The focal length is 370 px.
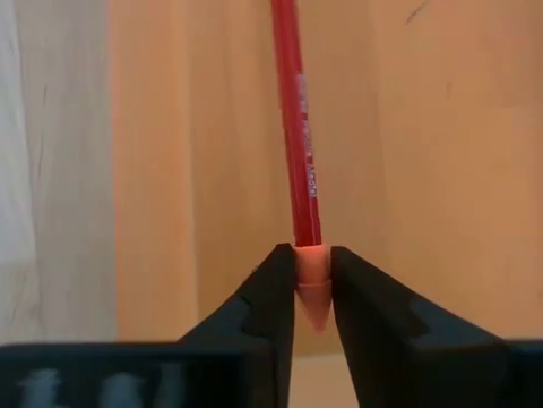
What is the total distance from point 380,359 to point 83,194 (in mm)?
126

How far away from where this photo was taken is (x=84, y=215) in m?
0.14

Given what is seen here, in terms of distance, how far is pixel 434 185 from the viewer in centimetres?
15.9

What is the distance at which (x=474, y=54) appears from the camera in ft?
0.53

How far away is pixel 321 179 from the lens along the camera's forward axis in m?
0.15

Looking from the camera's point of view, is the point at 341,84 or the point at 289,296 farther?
the point at 341,84

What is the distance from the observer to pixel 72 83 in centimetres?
14.5

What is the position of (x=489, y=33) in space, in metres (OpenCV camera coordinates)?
(0.098, -0.076, 0.161)

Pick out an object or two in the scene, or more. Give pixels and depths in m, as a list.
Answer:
- red pencil (296, 125): 0.109 m

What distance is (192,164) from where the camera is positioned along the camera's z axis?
14.9 centimetres

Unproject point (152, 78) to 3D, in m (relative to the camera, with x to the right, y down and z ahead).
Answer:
(-0.048, -0.050, 0.148)

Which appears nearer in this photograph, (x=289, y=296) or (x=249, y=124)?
(x=289, y=296)

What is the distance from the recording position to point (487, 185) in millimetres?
161

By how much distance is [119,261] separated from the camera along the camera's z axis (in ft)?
0.48

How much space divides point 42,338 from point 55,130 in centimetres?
8.1

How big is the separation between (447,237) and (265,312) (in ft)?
0.39
